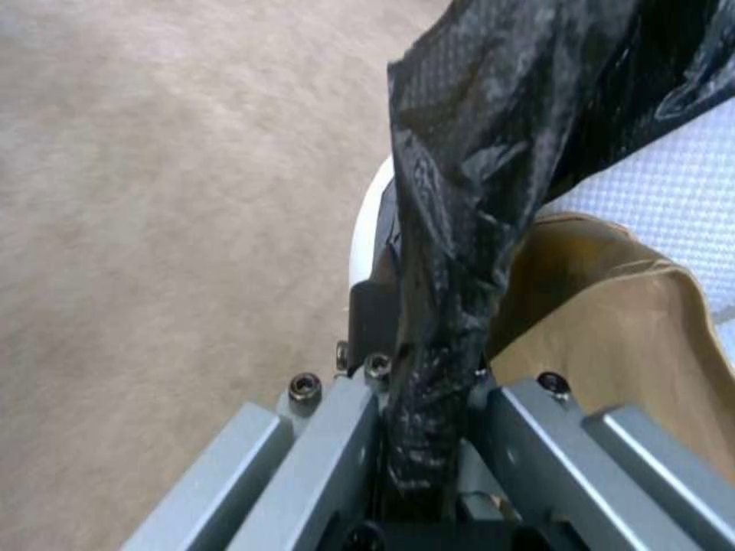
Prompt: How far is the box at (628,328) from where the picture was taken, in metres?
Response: 0.140 metres

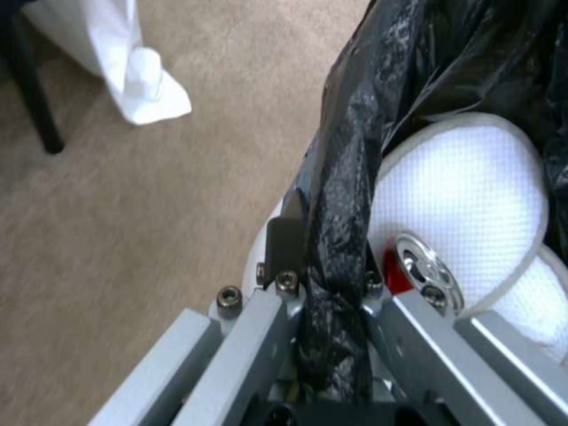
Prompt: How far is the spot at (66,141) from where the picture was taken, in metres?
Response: 0.452 metres

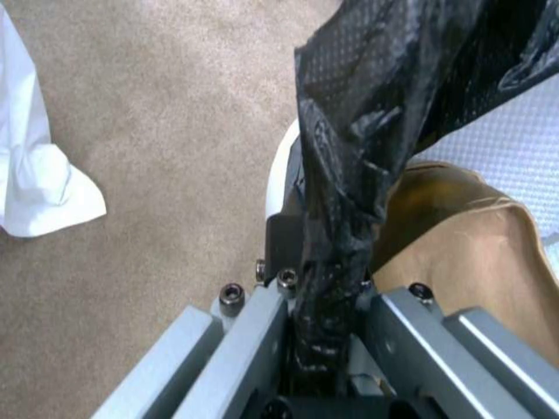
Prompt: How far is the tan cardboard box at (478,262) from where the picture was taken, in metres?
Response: 0.141 metres

